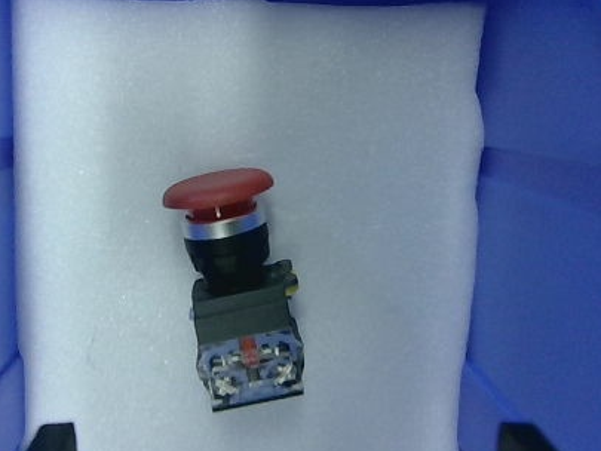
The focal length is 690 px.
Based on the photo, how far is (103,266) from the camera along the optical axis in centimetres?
25.4

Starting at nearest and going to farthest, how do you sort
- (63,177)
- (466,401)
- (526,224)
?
1. (526,224)
2. (63,177)
3. (466,401)

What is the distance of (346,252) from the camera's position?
0.262m

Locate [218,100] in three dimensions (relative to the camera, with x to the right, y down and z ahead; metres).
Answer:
(-0.030, -0.046, 0.247)

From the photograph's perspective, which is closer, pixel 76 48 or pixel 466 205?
pixel 76 48

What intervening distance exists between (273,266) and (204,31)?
0.089 m

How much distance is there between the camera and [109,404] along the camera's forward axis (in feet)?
0.866

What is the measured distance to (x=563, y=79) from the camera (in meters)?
0.201

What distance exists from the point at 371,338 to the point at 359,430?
0.122 feet

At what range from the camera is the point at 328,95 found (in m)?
0.251

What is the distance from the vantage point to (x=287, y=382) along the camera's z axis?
9.42 inches

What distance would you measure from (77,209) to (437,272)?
0.448 feet

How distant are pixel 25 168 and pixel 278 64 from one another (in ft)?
0.328

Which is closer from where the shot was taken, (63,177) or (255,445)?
(63,177)

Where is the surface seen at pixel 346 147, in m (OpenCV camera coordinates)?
(0.017, -0.029, 0.255)

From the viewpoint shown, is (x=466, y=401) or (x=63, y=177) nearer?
(x=63, y=177)

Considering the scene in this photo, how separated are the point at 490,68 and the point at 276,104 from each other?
0.077m

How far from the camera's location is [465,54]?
0.828 ft

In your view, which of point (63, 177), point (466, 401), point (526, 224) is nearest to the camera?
point (526, 224)

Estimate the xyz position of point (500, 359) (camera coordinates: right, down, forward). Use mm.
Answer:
(68, 46, 245)

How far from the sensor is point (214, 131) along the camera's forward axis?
0.818 feet

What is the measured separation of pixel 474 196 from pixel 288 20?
0.310ft

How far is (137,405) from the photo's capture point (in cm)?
26.5
